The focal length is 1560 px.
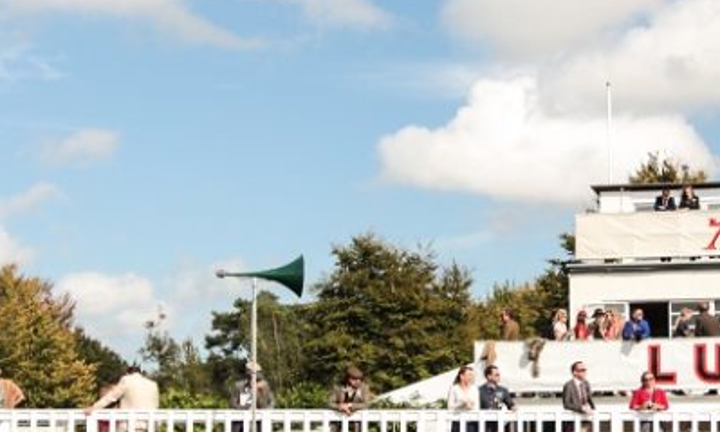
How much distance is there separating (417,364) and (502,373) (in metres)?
27.6

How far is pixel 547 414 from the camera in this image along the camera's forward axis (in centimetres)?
2298

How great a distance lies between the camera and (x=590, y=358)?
95.9 feet

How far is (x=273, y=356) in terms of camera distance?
73580mm

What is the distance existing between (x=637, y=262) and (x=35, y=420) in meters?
12.9

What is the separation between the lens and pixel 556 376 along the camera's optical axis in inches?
1152

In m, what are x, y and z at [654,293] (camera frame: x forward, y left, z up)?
(31.77, -6.05, -1.59)

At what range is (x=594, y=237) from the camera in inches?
1269

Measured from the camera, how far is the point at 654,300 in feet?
104

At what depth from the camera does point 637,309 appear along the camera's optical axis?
3176cm

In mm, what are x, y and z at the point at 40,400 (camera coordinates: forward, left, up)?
(73863, 14577, -8522)

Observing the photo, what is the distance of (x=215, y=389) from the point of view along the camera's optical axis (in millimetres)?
77763

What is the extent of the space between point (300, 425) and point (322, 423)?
48 centimetres

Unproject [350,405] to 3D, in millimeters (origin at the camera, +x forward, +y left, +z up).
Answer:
(24080, 137, -2914)

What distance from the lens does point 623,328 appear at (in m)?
29.6
